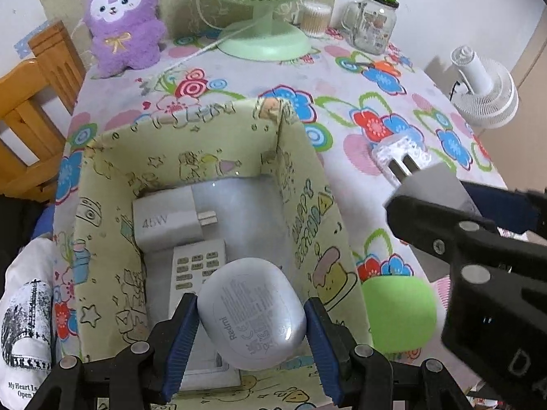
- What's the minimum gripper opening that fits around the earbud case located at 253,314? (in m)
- The earbud case located at 253,314 is approximately 0.044 meters in width.
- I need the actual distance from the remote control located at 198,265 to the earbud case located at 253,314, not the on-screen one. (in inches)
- The actual distance between the remote control located at 198,265 and the earbud case located at 253,314 is close to 3.7 inches.
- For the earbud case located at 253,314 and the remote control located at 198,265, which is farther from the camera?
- In this photo, of the earbud case located at 253,314 and the remote control located at 198,265, the more distant one is the remote control.
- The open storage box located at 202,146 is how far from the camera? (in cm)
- In this image, the depth of the open storage box located at 202,146 is roughly 19.1 centimeters.
